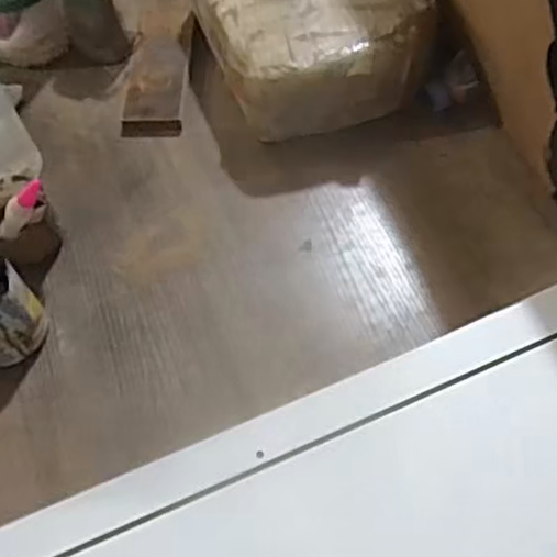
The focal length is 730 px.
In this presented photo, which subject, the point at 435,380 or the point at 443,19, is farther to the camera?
the point at 443,19

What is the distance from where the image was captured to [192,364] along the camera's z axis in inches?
24.58

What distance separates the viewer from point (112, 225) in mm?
708

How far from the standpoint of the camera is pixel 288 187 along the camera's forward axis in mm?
713

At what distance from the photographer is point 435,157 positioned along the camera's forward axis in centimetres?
71.5

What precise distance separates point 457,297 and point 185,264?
249mm

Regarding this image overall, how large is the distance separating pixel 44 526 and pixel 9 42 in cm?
54.5

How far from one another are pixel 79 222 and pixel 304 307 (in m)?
0.238

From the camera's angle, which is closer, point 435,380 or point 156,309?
point 435,380

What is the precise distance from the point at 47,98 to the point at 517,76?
48.6cm

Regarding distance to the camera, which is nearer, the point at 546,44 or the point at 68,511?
the point at 68,511

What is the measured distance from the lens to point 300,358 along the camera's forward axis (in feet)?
2.028

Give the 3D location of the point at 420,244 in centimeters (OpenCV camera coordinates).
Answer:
(13.2, -3.2, 67.2)

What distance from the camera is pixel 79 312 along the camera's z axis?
656 mm

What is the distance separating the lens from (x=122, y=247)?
27.29 inches

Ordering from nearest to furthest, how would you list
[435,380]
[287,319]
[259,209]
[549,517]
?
[549,517], [435,380], [287,319], [259,209]

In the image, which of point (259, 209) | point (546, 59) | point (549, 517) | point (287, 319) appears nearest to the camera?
point (549, 517)

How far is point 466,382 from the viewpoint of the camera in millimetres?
498

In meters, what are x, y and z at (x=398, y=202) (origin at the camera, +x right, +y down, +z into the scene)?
(0.116, -0.073, 0.697)

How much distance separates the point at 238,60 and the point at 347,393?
1.117 feet

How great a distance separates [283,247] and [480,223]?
185 millimetres

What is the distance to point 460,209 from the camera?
2.236 ft

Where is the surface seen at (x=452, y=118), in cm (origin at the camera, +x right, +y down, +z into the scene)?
(17.8, -16.5, 73.4)
